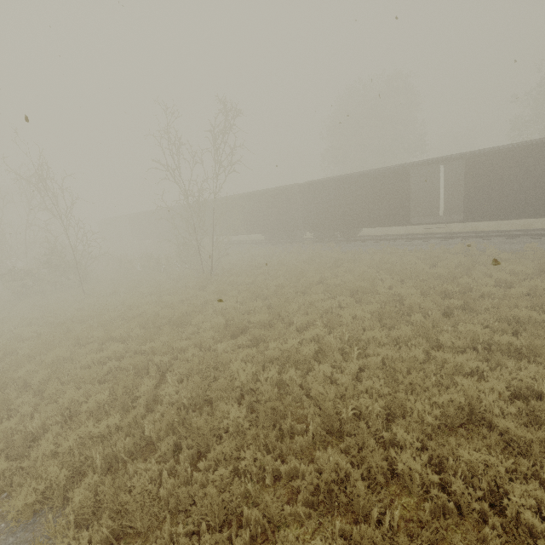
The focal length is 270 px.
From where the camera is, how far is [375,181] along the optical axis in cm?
1798

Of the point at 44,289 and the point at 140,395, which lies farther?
the point at 44,289

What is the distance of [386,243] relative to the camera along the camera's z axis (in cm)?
1889

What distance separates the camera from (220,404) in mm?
5594

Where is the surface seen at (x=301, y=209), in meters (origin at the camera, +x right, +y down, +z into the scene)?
(2.35, -5.07, 21.78)

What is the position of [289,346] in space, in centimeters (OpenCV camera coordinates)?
(47, 207, 766)

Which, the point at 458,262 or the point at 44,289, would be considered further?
the point at 44,289

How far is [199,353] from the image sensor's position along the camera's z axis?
8.43m

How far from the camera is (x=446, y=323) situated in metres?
8.02

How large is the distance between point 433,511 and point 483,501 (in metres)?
0.65

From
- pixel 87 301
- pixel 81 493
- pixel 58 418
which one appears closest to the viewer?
pixel 81 493

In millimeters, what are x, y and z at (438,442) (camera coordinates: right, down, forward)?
(2857, 2915, 4676)

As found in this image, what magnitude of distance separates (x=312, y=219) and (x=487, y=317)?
15.0 m

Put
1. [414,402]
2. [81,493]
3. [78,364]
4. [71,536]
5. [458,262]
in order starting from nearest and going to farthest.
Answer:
[71,536] → [81,493] → [414,402] → [78,364] → [458,262]

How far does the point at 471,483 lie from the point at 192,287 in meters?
14.5

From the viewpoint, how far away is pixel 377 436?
4734mm

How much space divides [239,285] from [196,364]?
28.3 feet

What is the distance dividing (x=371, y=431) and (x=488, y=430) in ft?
6.69

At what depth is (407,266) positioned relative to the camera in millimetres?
13617

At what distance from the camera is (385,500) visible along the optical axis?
12.4ft

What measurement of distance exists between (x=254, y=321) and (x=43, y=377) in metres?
6.44

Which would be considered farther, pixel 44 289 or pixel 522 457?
pixel 44 289
